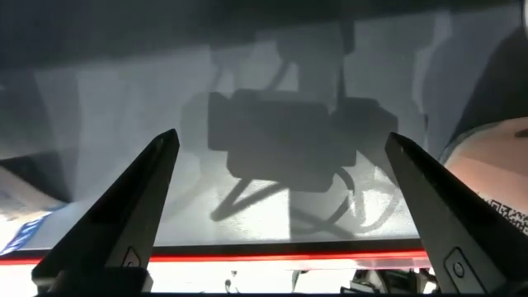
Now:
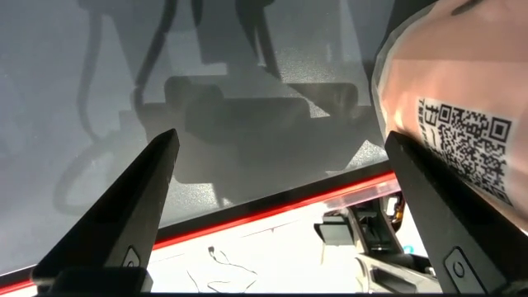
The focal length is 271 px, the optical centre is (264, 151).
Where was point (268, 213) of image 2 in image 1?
[339, 252]
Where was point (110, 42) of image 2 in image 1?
[258, 90]
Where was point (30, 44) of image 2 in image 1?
[204, 82]
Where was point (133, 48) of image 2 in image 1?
[272, 98]
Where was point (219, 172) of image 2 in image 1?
[308, 206]
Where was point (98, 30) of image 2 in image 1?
[252, 81]
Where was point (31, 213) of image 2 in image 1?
hidden
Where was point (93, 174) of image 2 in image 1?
[211, 182]
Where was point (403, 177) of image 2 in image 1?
on the gripper
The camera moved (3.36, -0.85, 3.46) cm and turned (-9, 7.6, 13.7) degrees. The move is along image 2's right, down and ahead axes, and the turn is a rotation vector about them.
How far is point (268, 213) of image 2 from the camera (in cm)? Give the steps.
Same point in image 1: (339, 252)
Lens distortion: small
With the camera's turn undone = (339, 252) rotated by (9, -7.6, -13.7) degrees = (315, 189)
Disparity in x = 315 - 268 = 47 px
Pixels from centre = 315 - 264 = 51 px
Depth = (focal length × move right - pixels from centre × move ahead) / disparity = (271 × 3.36 - 51 × 3.46) / 47 = (910.56 - 176.46) / 47 = 734.1 / 47 = 15.6 cm
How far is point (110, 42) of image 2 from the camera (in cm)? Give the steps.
Same point in image 1: (258, 90)
Lens distortion: small
With the camera's turn undone = (258, 90) rotated by (9, -7.6, -13.7) degrees = (200, 50)
Disparity in x = 200 - 110 = 90 px
Pixels from centre = 200 - 264 = -64 px
Depth = (focal length × move right - pixels from centre × move ahead) / disparity = (271 × 3.36 - (-64) × 3.46) / 90 = (910.56 - (-221.44)) / 90 = 1132 / 90 = 12.6 cm
